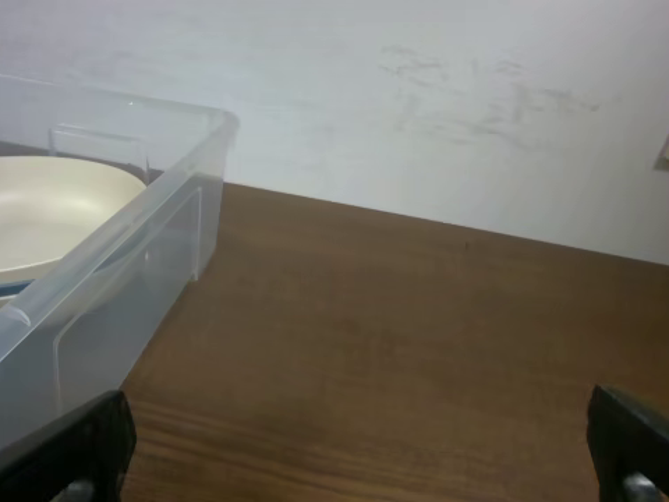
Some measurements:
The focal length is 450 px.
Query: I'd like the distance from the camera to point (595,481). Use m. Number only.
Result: 0.293
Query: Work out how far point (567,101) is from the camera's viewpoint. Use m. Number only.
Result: 0.539
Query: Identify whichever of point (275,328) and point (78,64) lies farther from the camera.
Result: point (78,64)
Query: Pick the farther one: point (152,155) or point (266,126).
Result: point (266,126)
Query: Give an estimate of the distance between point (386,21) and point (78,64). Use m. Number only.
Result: 0.400
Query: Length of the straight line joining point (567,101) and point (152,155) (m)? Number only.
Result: 0.480
